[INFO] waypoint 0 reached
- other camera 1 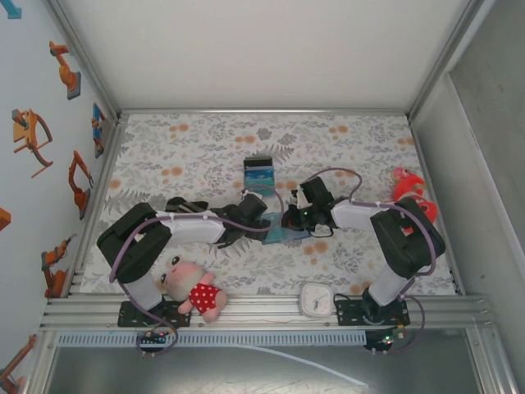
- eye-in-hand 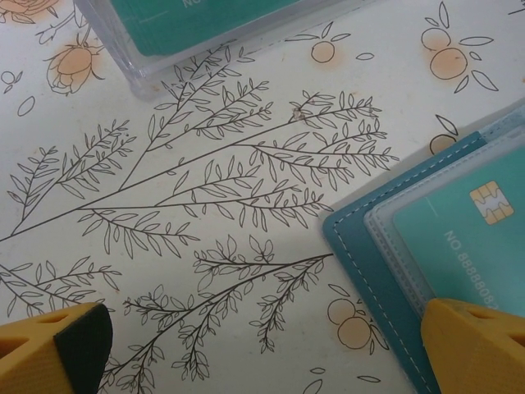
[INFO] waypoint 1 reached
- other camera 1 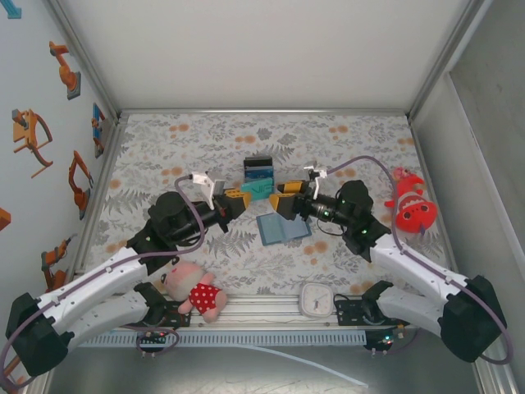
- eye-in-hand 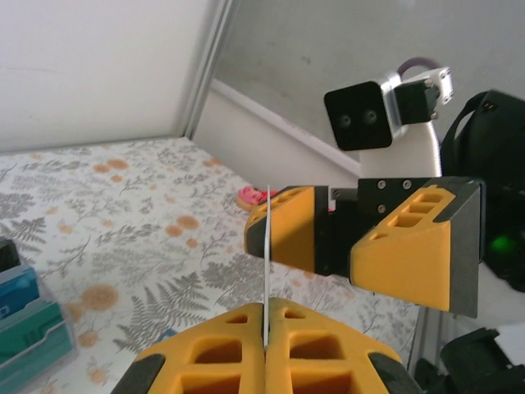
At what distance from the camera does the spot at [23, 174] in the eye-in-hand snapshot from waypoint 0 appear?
11.3 centimetres
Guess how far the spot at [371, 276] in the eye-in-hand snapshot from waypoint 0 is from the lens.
9.9 centimetres
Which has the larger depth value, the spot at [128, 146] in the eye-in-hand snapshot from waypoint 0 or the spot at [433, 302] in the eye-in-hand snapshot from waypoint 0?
the spot at [128, 146] in the eye-in-hand snapshot from waypoint 0
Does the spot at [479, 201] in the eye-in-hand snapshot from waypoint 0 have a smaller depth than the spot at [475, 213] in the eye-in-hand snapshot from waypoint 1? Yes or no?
yes
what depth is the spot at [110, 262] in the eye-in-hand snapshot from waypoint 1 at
44.3 centimetres
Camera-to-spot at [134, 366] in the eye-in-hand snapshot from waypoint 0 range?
10.2 centimetres
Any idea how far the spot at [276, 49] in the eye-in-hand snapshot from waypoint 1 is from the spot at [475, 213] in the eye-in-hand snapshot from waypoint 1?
77.9 centimetres
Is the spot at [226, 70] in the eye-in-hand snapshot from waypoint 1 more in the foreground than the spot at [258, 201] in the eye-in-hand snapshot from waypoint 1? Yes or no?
no
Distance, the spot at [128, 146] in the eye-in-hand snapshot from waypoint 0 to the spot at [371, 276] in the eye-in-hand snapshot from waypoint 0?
9.1 centimetres
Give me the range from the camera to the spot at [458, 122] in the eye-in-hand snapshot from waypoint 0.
10.8 centimetres
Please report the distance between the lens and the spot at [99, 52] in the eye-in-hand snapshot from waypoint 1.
63.9 centimetres
